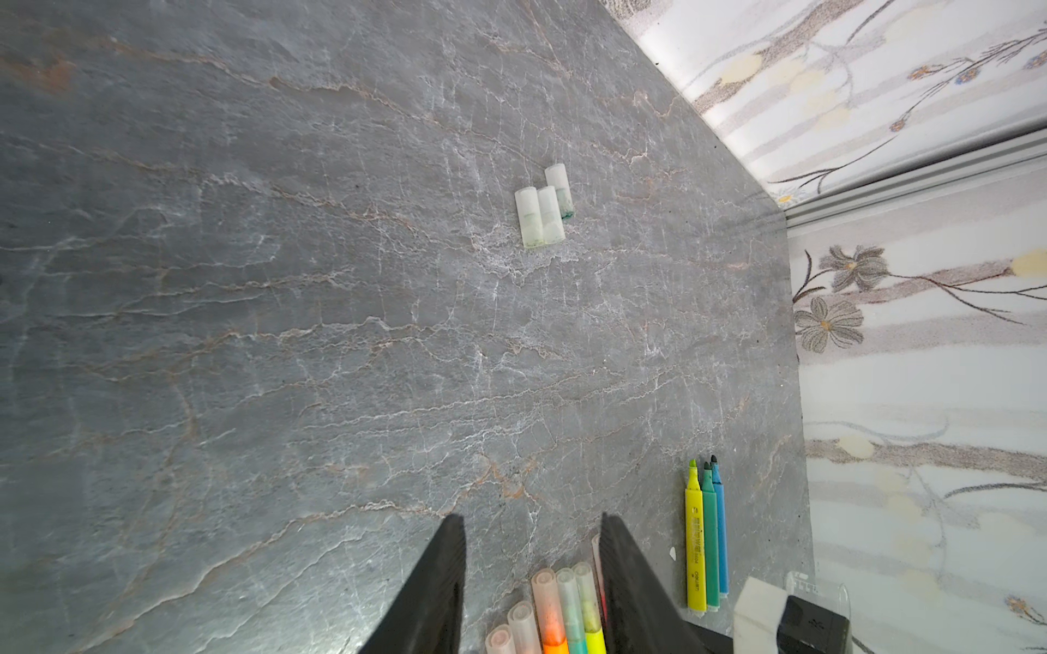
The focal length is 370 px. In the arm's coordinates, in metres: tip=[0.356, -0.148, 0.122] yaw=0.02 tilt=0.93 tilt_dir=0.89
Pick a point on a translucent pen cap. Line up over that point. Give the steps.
Translucent pen cap: pixel (521, 614)
Going straight down, the gripper lands at: (378, 472)
Gap right in the image ≈ 0.084 m
Gap up in the image ≈ -0.081 m
Image right, in the arm's axes = (cos(yaw), sin(yaw)) = (cos(0.02), sin(0.02)) = (1.000, 0.020)
Image up, in the arm's axes = (-sin(yaw), cos(yaw)) = (-0.020, 1.000)
Move = gap right × image right + gap up × image up = 0.084 × (1.000, 0.020) + (-0.081) × (-0.020, 1.000) = (0.086, -0.079) m
Target = tip + move = (0.356, -0.148) + (0.086, -0.079) = (0.442, -0.227) m
Distance to move = √(0.086² + (-0.079)²) = 0.117 m
Lined up to begin with (within 0.02 m)? 0.117 ≥ 0.02, so no
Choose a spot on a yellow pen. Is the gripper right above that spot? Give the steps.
Yellow pen: pixel (692, 496)
Going straight down, the gripper lands at: (378, 472)
Gap right in the image ≈ 0.284 m
Gap up in the image ≈ -0.050 m
Image right, in the arm's axes = (cos(yaw), sin(yaw)) = (cos(0.02), sin(0.02)) = (1.000, 0.020)
Image up, in the arm's axes = (-sin(yaw), cos(yaw)) = (-0.020, 1.000)
Move = gap right × image right + gap up × image up = 0.284 × (1.000, 0.020) + (-0.050) × (-0.020, 1.000) = (0.285, -0.044) m
Target = tip + move = (0.356, -0.148) + (0.285, -0.044) = (0.641, -0.192) m
Distance to move = √(0.285² + (-0.044)²) = 0.288 m
Lined up (within 0.02 m)? 0.288 ≥ 0.02, so no
